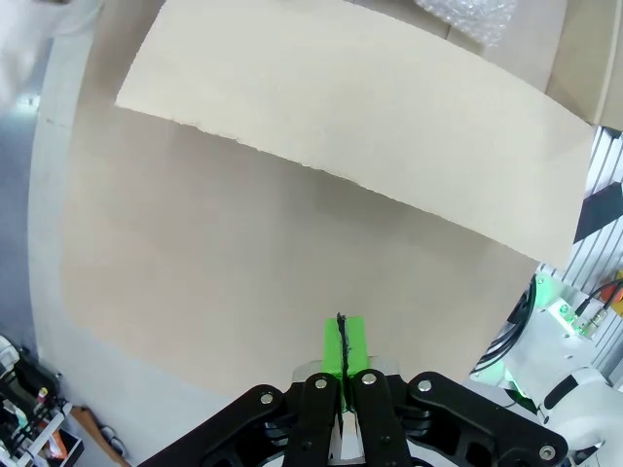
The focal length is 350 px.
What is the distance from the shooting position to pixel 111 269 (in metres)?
0.42

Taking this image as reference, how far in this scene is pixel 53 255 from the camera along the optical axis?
4.857 feet

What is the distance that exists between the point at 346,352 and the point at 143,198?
34.1 cm

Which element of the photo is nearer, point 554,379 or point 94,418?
point 554,379

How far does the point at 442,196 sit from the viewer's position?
0.21 meters

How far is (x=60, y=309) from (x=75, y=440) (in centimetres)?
129.9

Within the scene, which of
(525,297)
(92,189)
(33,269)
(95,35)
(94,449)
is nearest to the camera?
(95,35)

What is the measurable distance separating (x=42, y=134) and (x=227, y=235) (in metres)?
1.55

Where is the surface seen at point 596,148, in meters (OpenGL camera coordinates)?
(0.471, 0.148, -0.431)

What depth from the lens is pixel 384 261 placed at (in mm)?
377

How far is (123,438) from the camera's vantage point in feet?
6.32

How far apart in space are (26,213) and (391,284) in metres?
1.90

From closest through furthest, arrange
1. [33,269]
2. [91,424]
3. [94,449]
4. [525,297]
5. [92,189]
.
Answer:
[92,189], [525,297], [33,269], [91,424], [94,449]

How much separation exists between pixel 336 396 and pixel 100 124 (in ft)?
1.34

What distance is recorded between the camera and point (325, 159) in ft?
0.69

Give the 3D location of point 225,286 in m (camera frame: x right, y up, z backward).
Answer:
(-0.101, -0.057, -0.408)

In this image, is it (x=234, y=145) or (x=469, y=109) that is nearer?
(x=469, y=109)

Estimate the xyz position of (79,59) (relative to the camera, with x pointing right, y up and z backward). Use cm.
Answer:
(-99.3, 76.6, -114.4)

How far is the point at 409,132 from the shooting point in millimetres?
210

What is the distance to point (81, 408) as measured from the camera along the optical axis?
187.2 cm

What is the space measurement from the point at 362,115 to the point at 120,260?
363 mm

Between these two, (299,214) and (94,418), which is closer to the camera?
(299,214)

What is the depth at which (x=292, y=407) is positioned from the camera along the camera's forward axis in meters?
0.10
